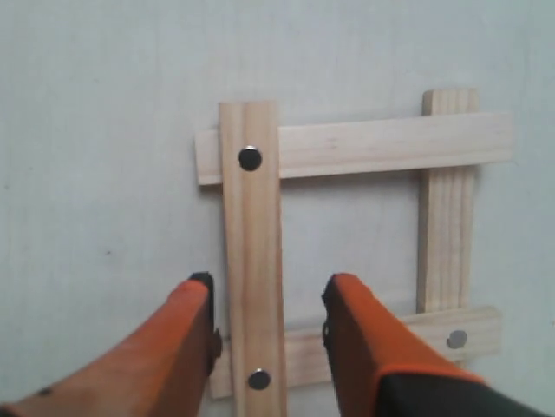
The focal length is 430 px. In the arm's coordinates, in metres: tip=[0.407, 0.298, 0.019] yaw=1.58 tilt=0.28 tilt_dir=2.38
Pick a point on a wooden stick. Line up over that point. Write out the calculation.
Wooden stick: at (247, 123)
Spot straight below the gripper: (265, 285)
Offset right in the image: about -0.006 m
Offset up in the image: about 0.050 m
Image right, in the arm's axes = (cos(yaw), sin(yaw)) = (cos(1.58), sin(1.58)) = (-0.009, 1.000)
Image up, in the arm's axes = (-sin(yaw), cos(yaw)) = (-1.000, -0.009)
Move = offset right * image right + offset up * image up = -0.006 * (-0.009, 1.000) + 0.050 * (-1.000, -0.009) = (-0.050, -0.006) m
New position = tip + move = (0.407, 0.298) + (-0.050, -0.006) = (0.357, 0.292) m
Length of the move = sqrt((-0.050)^2 + (-0.006)^2) = 0.050 m
Lined up before the move (within 0.02 m)? 0.050 >= 0.02, so no
